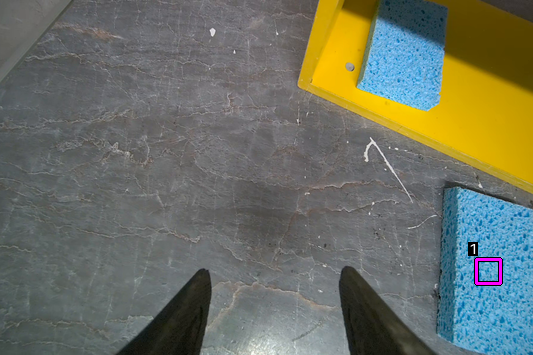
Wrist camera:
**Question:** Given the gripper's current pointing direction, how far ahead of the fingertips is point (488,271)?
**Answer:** I'd say 1.9 inches.

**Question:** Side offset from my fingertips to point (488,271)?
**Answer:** Probably 7.0 inches to the right.

